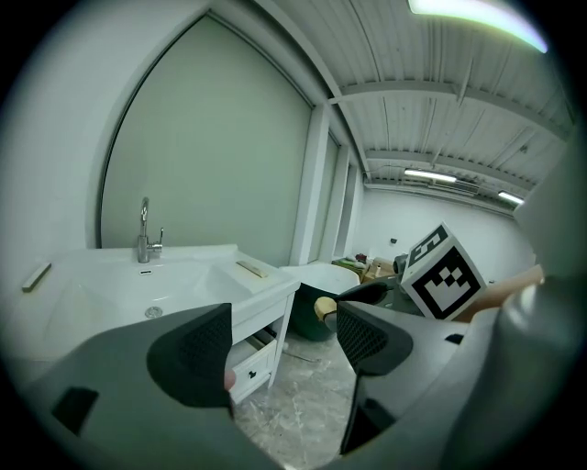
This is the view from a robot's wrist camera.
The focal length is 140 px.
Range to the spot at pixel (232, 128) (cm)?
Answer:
75.9
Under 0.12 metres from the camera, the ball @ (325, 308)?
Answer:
no
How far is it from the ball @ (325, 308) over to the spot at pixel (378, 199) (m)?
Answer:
4.551
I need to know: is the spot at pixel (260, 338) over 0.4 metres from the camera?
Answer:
yes
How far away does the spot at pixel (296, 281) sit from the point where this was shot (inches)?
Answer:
21.2
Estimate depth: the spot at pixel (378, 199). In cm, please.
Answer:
375.2
